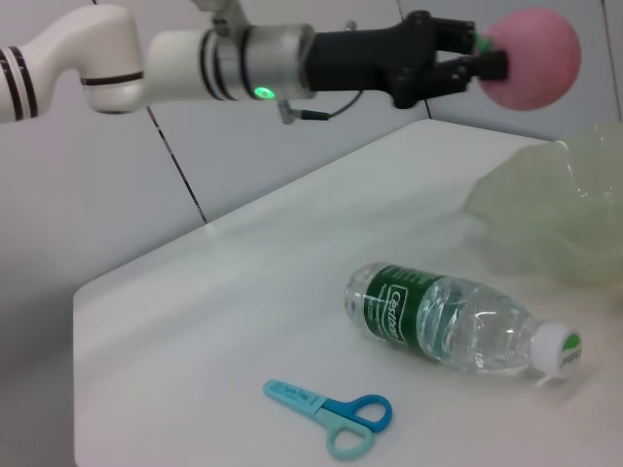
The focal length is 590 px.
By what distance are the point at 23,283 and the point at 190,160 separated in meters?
0.283

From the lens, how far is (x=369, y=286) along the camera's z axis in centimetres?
46.3

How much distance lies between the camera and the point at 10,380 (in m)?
0.847

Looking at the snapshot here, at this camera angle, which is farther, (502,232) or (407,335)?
(502,232)

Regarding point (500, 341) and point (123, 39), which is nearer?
point (500, 341)

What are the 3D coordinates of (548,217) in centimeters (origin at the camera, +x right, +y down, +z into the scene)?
(21.7, -1.6, 55.8)

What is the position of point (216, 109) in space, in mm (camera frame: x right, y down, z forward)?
(-146, -181, 852)

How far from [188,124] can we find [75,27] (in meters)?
0.368

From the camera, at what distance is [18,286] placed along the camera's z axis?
812 millimetres

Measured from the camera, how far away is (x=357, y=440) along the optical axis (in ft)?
1.312

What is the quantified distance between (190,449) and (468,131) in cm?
59.1

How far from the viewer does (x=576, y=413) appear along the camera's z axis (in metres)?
0.357

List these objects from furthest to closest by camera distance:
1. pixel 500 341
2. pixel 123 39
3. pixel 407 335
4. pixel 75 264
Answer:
pixel 75 264 > pixel 123 39 > pixel 407 335 > pixel 500 341

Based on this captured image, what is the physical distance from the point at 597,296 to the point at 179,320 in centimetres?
41.3

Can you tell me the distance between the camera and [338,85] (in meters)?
0.474

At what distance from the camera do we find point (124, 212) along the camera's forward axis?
2.773ft

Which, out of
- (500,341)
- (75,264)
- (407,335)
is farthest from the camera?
(75,264)

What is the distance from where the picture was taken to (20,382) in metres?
0.854

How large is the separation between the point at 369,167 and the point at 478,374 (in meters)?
0.486

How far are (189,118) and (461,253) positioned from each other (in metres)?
0.463

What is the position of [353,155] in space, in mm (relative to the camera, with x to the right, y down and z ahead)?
(57, -126, 931)

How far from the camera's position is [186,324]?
62.8 cm

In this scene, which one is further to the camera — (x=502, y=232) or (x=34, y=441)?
(x=34, y=441)
